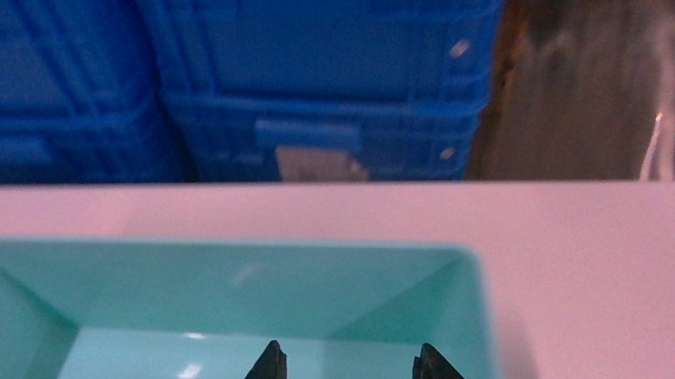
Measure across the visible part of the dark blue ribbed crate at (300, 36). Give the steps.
Actual span ≈ 29.2 cm
Edges: (151, 36), (493, 36)
Span in the image = 493 - 151 = 342 px
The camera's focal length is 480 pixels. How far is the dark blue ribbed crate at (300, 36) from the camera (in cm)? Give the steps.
Depth = focal length · actual span / span in the image = 480 · 29.2 / 342 = 41.0 cm
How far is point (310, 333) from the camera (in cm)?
32.8
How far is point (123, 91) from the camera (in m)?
0.439
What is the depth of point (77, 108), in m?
0.454
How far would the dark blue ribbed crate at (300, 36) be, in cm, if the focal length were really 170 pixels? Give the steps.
Depth = focal length · actual span / span in the image = 170 · 29.2 / 342 = 14.5 cm
